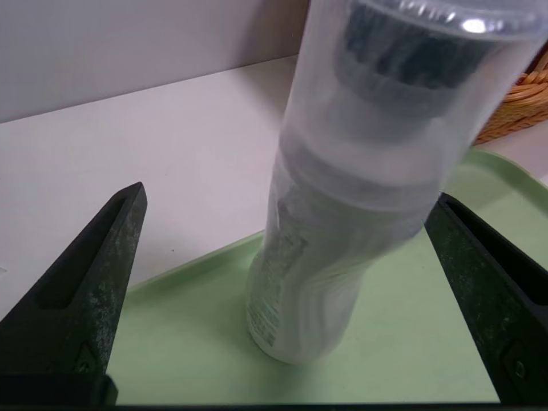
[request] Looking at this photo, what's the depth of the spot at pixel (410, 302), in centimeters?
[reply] 19.4 cm
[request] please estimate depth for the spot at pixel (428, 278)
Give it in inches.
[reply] 8.1 in
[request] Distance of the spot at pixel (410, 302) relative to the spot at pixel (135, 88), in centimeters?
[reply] 24.6 cm
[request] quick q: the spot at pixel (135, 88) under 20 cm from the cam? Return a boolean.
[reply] false
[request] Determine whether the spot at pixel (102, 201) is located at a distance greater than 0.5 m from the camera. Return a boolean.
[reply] false
